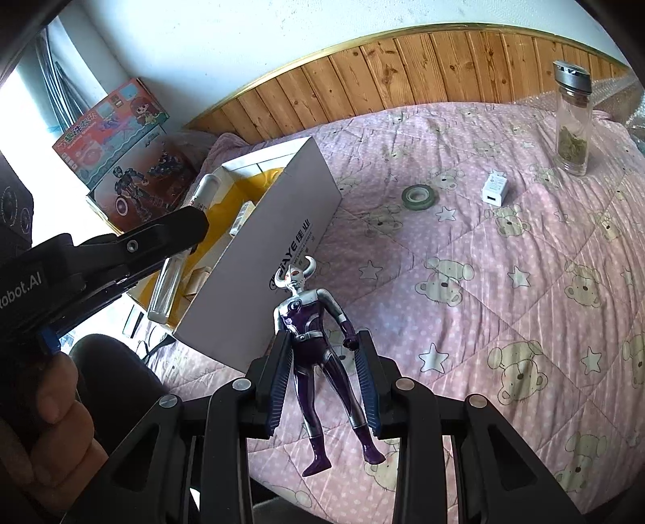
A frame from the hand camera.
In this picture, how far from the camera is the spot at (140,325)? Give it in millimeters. 457 millimetres
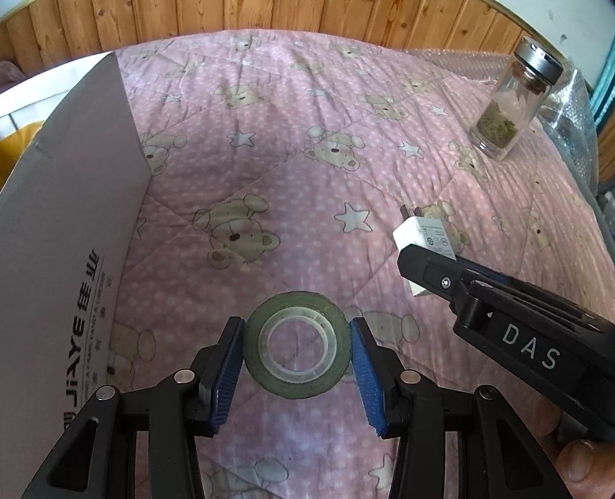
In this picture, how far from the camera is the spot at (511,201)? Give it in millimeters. 270 millimetres
